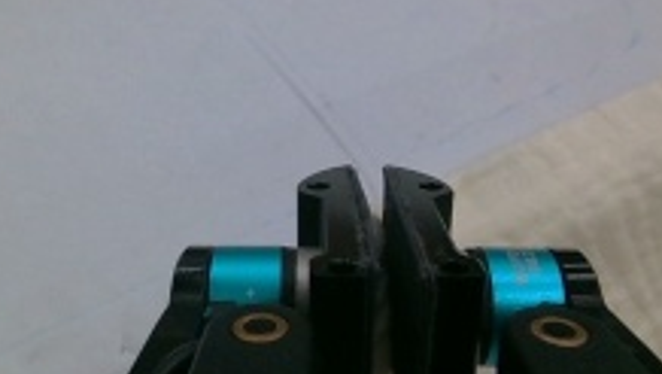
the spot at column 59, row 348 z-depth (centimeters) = 14
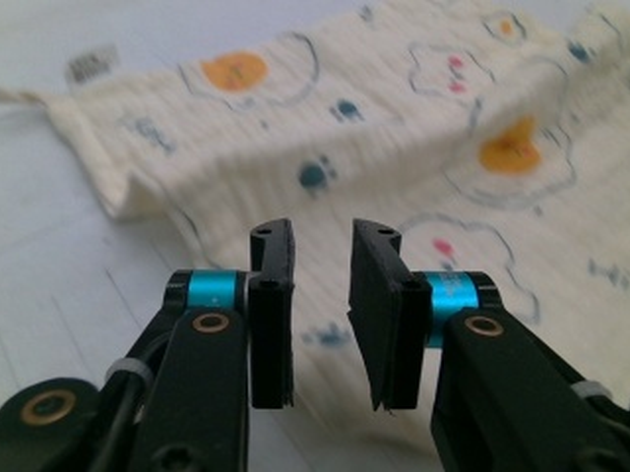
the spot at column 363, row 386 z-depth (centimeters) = 14
